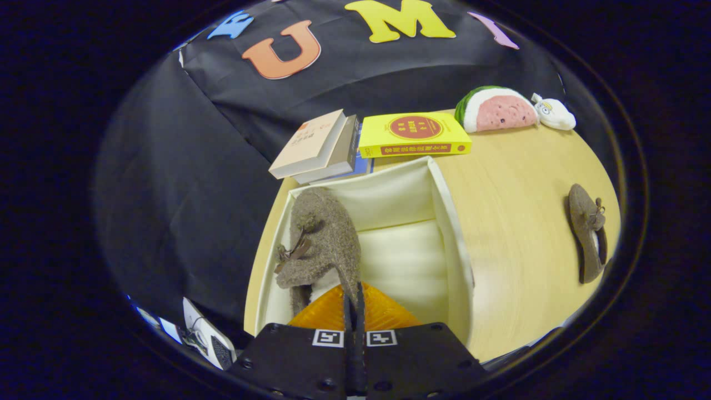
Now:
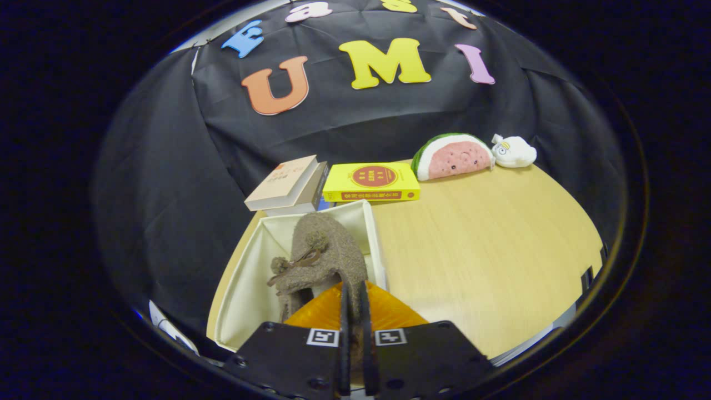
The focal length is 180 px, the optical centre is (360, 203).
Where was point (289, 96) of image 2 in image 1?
[299, 57]
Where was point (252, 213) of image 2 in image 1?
[279, 182]
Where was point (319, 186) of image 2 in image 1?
[353, 142]
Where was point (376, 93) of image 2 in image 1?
[399, 46]
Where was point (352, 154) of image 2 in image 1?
[382, 106]
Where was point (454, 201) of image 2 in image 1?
[506, 159]
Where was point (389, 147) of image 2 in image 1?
[422, 98]
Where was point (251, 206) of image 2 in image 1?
[277, 174]
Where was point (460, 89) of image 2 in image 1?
[488, 47]
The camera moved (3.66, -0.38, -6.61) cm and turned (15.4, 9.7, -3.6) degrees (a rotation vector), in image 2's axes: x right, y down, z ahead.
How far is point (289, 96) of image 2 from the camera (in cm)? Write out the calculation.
Same point in image 1: (299, 57)
Lens distortion: too large to triangulate
Depth ≈ 60.7 cm
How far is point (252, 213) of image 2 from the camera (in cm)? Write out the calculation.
Same point in image 1: (279, 182)
Lens distortion: too large to triangulate
Depth ≈ 90.8 cm
